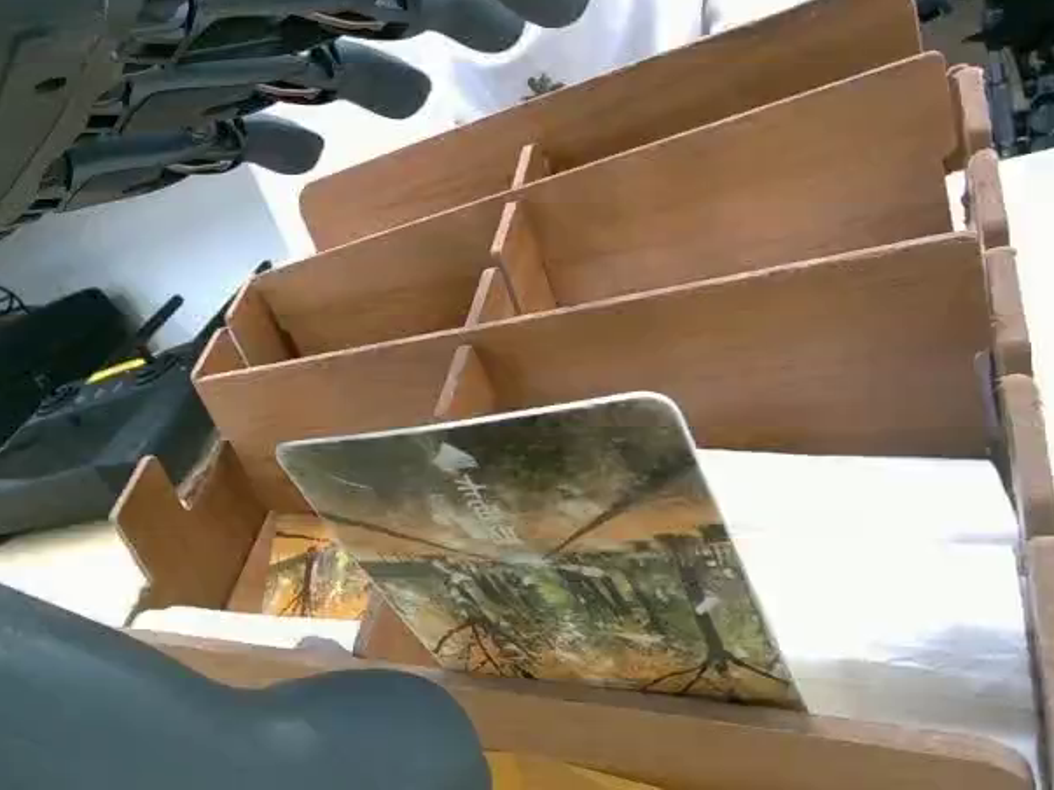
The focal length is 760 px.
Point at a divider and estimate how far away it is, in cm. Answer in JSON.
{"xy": [796, 51], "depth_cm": 18.3}
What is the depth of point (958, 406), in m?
0.135
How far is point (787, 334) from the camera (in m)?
0.141
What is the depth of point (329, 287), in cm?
24.6
